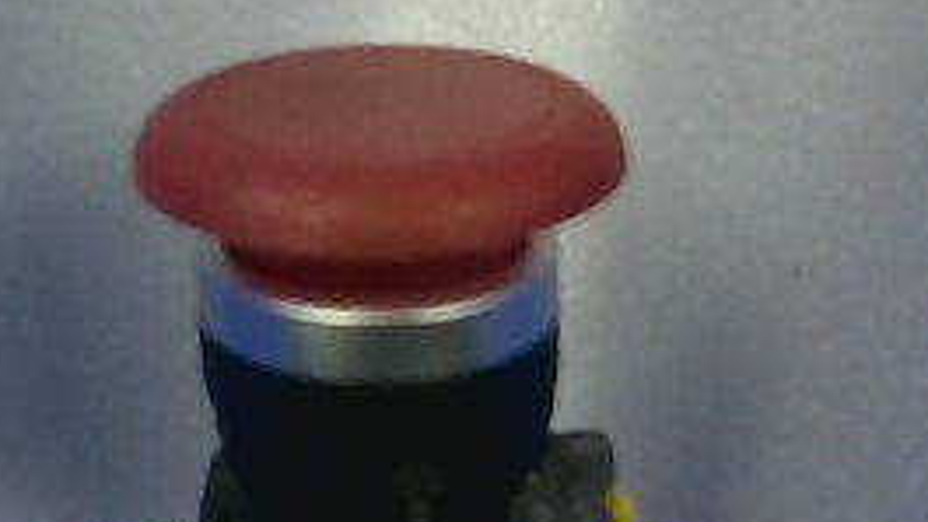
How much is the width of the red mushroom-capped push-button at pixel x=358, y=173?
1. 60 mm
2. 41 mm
2
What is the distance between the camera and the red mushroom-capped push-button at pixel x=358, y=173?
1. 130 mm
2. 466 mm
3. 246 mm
1
